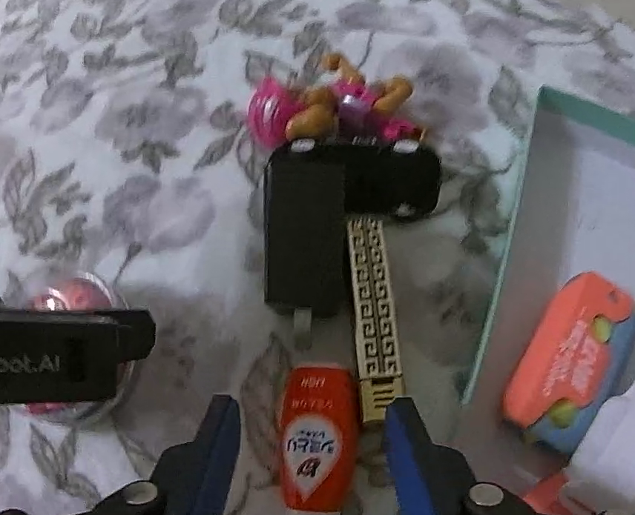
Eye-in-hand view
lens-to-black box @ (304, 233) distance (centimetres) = 15.7
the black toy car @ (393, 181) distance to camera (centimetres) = 18.7
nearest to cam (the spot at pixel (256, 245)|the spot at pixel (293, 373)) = spot at pixel (293, 373)
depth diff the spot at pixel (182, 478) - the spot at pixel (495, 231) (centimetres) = -11.4
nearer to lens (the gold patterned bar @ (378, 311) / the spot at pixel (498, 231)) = gold patterned bar @ (378, 311)
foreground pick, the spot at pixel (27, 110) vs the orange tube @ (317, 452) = orange tube @ (317, 452)
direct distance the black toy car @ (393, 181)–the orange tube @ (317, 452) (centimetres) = 11.1
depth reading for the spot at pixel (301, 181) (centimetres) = 16.0
